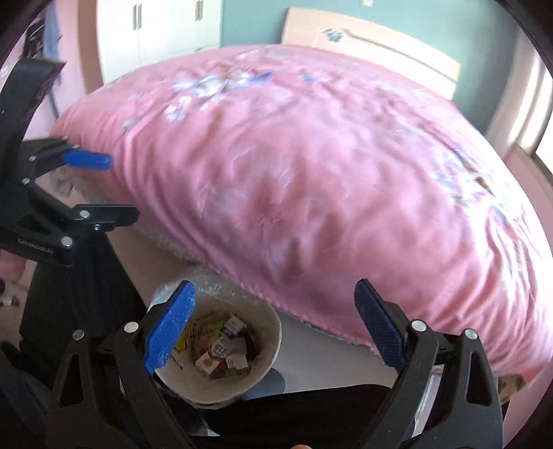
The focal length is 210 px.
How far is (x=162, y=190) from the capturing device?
233 millimetres

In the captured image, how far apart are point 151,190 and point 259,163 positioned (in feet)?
0.483

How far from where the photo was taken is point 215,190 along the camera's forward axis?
21.6 cm

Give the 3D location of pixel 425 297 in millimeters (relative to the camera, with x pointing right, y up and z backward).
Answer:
(153, -71, -164)

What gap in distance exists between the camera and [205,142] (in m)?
0.227

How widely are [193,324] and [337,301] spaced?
0.439 meters

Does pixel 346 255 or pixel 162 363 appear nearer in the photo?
pixel 162 363

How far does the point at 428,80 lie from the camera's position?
123.6 cm

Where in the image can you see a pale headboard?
(373, 45)

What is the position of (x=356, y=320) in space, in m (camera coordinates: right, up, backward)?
(0.096, -0.109, -0.216)

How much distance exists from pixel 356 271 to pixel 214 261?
0.581 feet

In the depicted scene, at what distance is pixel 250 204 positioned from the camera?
20.8cm

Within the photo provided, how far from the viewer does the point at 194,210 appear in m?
0.226

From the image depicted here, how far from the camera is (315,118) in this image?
271mm

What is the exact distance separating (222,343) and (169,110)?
1.833 feet

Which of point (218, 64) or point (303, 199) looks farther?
point (218, 64)

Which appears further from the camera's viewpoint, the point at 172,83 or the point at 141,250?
the point at 141,250

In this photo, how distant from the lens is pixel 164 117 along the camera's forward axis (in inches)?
10.06
